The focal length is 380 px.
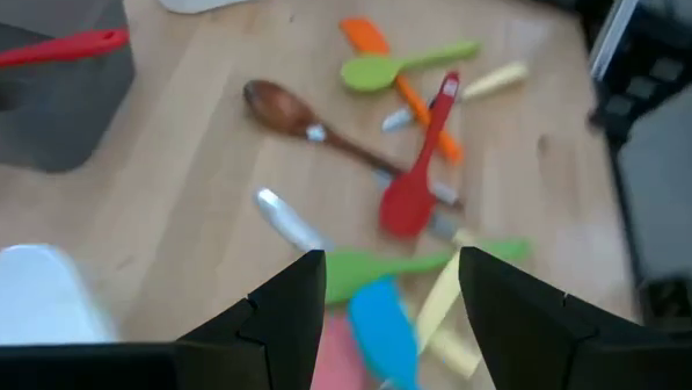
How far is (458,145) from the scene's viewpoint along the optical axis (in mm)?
362

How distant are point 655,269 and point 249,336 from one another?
0.450 meters

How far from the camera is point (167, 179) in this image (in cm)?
29.5

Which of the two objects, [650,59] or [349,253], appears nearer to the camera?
[349,253]

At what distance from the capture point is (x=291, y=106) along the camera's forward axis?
1.115 ft

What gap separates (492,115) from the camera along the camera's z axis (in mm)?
411

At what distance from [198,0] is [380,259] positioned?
0.995ft

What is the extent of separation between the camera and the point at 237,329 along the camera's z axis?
0.207ft

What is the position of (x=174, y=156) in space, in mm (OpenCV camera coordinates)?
(-139, -31, 306)

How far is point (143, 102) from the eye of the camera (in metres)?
0.322

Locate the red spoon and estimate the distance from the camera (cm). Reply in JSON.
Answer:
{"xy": [416, 192], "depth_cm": 32.0}

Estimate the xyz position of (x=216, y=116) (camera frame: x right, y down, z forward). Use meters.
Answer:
(-0.114, -0.069, 0.331)

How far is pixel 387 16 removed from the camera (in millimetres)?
445

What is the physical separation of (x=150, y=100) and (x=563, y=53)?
0.506 metres

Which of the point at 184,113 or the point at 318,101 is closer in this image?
the point at 184,113

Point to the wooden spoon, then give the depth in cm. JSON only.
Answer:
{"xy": [294, 110], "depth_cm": 33.9}

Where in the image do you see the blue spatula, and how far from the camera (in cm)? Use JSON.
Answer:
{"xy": [386, 330], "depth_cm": 24.6}

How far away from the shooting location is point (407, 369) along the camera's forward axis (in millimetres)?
242

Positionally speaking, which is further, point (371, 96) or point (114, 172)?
point (371, 96)

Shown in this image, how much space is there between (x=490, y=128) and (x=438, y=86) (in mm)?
73
